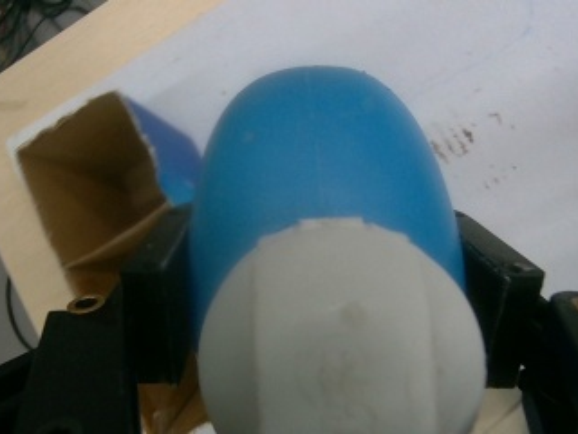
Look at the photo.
lens-to-point at (568, 42) distance (centimeters)	40
lens-to-point at (65, 118) distance (centimeters)	29
the point at (65, 118) → the point at (0, 26) length (centimeters)	130
the point at (0, 26) observed depth (centimeters)	121
viewer distance to the point at (472, 114) (centimeters)	41
range to the point at (6, 261) (centimeters)	49
the point at (537, 170) range from camera (centimeters)	41
the point at (150, 283) camera depth (centimeters)	7
